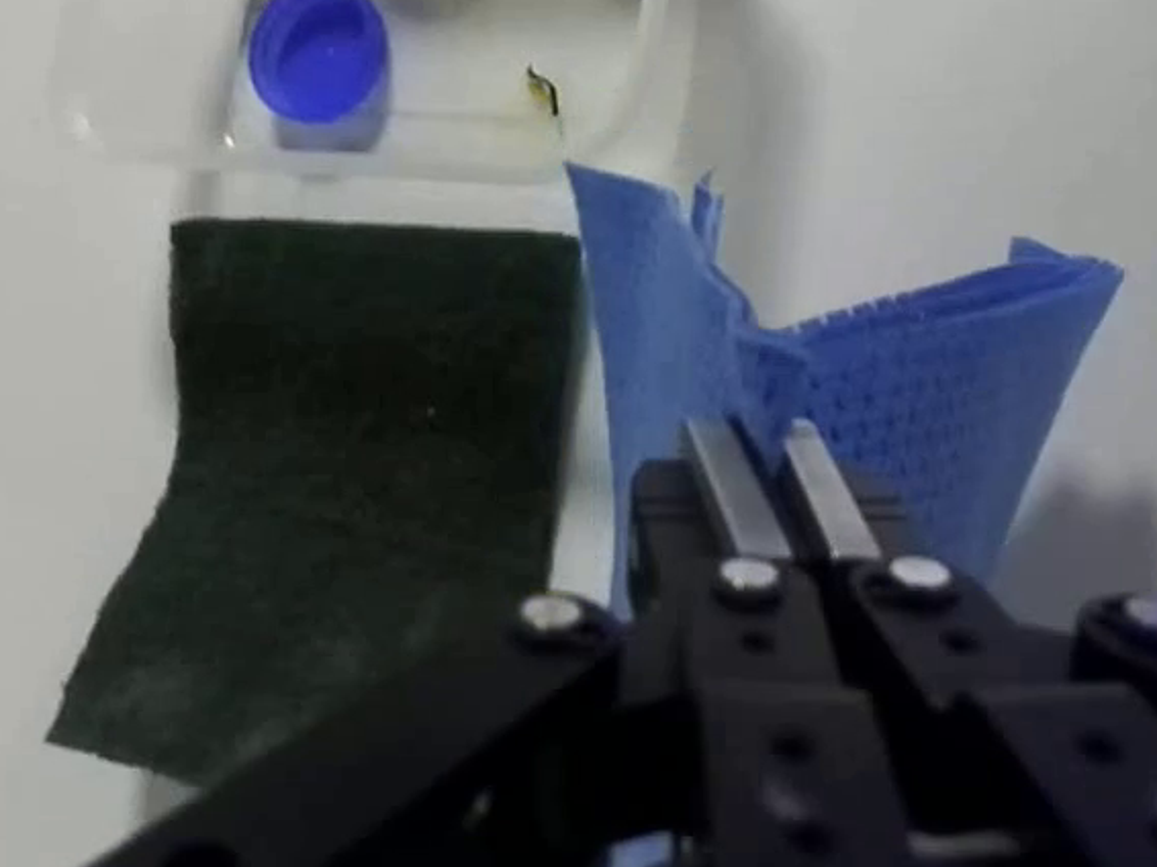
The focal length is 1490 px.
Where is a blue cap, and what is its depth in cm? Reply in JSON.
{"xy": [319, 35], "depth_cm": 39.9}
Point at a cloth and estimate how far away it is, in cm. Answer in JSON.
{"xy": [356, 512], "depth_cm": 37.3}
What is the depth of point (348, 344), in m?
0.369
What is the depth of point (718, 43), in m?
0.351
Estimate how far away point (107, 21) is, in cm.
45.1
